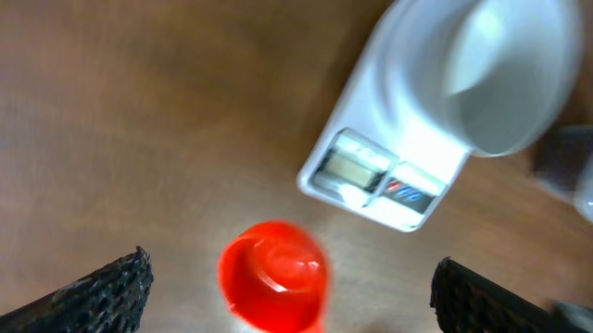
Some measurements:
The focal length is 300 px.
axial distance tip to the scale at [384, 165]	18 centimeters
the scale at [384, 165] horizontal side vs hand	right
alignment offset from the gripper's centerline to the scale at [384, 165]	8 centimeters to the right, then 5 centimeters down
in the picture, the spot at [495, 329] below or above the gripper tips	below
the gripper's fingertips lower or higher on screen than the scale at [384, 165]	lower
